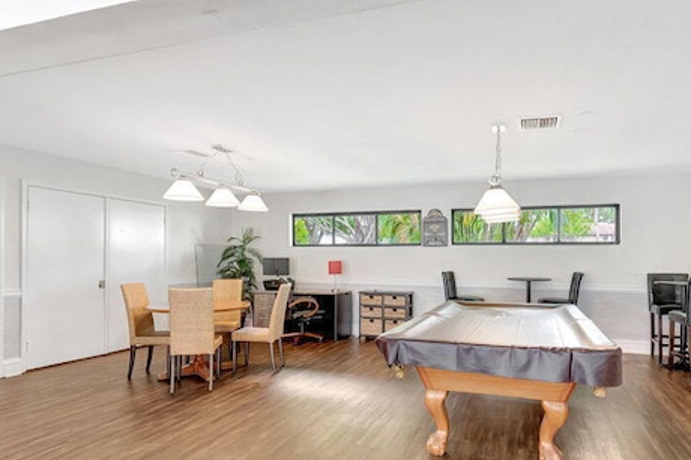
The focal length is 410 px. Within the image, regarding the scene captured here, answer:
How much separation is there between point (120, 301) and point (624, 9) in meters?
6.52

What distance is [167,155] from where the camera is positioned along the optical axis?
5261mm

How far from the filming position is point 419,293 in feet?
22.2

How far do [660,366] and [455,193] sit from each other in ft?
12.2

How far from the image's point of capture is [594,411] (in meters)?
3.20

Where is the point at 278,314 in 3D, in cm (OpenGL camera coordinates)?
(-75, -100, -486)

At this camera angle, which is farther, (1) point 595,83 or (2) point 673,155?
(2) point 673,155

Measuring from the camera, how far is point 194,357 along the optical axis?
16.7ft

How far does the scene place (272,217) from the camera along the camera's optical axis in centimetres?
800

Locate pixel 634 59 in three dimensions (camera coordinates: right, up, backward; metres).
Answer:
(1.74, 1.02, -2.37)

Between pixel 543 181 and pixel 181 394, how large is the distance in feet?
18.3

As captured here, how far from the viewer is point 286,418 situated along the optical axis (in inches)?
131

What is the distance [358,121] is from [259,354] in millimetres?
3689

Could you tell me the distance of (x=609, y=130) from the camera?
3.64 meters

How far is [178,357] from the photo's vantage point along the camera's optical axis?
173 inches

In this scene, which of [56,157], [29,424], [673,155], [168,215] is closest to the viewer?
[29,424]

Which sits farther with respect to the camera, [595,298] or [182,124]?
[595,298]

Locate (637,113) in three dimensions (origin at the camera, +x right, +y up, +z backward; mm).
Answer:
(2406, 956, -3207)

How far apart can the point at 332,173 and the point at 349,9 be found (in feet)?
14.9

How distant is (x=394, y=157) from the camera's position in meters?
4.97

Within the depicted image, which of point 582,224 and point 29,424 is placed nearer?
point 29,424

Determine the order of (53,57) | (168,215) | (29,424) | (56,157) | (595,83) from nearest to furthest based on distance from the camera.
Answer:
(53,57), (595,83), (29,424), (56,157), (168,215)

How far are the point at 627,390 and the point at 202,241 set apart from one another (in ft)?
21.8
